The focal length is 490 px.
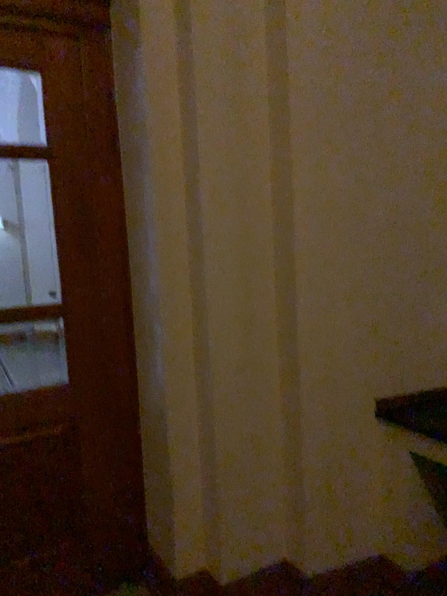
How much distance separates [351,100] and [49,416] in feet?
6.36

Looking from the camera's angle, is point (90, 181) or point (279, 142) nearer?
point (279, 142)

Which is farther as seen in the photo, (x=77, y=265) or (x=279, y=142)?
(x=77, y=265)

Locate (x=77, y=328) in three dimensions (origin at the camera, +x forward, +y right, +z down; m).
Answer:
(2.30, -0.68, 0.17)

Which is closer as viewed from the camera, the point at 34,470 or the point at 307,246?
the point at 307,246

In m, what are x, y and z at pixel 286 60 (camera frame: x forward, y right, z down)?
(2.01, 0.26, -0.94)

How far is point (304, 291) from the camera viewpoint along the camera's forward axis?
2.07 m

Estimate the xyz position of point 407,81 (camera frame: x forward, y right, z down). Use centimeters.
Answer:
(218, 82, -93)

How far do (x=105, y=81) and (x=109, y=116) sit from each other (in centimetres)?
15

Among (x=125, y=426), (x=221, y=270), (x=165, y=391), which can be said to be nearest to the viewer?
(x=221, y=270)

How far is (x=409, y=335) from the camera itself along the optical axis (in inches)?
89.4

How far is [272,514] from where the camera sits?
2199 mm

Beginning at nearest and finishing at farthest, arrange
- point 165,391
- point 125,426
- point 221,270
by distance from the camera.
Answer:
point 221,270
point 165,391
point 125,426

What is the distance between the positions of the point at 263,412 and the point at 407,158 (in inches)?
51.1

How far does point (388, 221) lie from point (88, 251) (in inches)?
54.1

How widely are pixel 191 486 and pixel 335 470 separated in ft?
2.10

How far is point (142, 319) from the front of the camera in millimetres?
2246

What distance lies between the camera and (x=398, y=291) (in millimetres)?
2236

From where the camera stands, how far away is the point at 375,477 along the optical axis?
2250 mm

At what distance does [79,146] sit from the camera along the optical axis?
7.38 feet

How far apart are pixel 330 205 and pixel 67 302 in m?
1.26

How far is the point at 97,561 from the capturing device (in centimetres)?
241

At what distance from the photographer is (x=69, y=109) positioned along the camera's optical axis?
7.30ft
